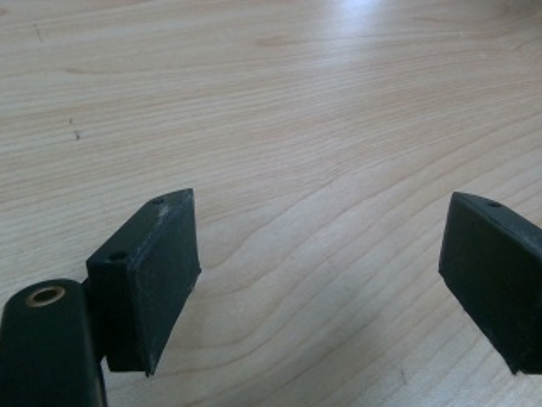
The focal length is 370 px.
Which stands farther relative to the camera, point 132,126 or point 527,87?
point 527,87

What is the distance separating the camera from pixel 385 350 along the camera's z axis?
0.373 ft

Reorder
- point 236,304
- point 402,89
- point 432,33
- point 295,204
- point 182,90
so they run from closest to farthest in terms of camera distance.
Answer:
point 236,304
point 295,204
point 182,90
point 402,89
point 432,33

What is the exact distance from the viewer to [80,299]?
0.060m

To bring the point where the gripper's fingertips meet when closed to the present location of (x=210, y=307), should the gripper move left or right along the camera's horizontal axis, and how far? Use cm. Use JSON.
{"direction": "left", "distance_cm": 3.3}

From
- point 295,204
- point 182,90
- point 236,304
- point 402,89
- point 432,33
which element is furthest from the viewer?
point 432,33

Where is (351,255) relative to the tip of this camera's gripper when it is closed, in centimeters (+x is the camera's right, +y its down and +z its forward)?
(1.5, 1.1, 1.8)

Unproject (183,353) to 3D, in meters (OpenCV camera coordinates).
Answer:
(-0.025, 0.043, 0.106)

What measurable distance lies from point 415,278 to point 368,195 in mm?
37

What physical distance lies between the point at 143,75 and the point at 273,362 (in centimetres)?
13.4

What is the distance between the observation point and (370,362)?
0.363 feet

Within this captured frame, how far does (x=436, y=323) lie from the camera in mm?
121

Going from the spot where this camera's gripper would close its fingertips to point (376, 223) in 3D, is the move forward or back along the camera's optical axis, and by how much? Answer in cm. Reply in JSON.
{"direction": "forward", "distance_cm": 2.8}

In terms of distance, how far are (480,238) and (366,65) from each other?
14.3 centimetres

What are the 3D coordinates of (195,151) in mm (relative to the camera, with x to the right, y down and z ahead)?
(-30, -21, 148)

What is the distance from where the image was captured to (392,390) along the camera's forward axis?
10.7 centimetres

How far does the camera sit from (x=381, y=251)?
0.438 ft

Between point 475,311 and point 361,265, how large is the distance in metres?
0.047

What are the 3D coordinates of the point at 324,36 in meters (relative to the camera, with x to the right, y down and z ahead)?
(0.031, -0.095, 0.209)

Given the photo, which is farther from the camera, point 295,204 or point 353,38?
point 353,38

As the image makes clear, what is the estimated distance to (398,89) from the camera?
19.1 cm

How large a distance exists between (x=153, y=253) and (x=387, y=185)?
111 millimetres

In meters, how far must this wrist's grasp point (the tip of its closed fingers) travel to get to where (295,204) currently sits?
0.029

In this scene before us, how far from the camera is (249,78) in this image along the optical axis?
0.178m

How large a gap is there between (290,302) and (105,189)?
76 millimetres

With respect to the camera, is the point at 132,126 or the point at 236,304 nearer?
the point at 236,304

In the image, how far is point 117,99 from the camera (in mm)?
158
